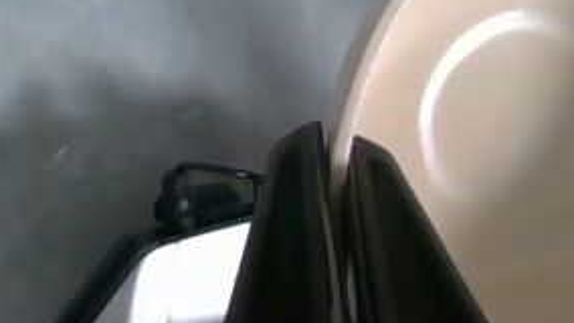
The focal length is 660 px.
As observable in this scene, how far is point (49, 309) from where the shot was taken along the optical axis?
70.9cm

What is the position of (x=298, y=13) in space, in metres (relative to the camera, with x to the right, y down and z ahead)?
(0.013, -0.181, 0.814)

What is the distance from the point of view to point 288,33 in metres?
0.811

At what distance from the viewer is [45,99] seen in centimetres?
68.4

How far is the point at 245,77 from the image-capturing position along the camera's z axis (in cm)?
78.9

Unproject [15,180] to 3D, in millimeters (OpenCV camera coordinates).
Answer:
(-282, 20, 679)

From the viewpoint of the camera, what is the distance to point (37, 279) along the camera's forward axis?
702mm

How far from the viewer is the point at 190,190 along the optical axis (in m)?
0.557

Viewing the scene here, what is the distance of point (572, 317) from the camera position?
6.99 inches

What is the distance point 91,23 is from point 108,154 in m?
0.141

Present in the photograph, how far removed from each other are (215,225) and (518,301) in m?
0.387

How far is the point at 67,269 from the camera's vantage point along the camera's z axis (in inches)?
28.13

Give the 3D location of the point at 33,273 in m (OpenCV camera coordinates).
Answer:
(-0.273, 0.121, 0.699)

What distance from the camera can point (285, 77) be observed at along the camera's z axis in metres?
0.815
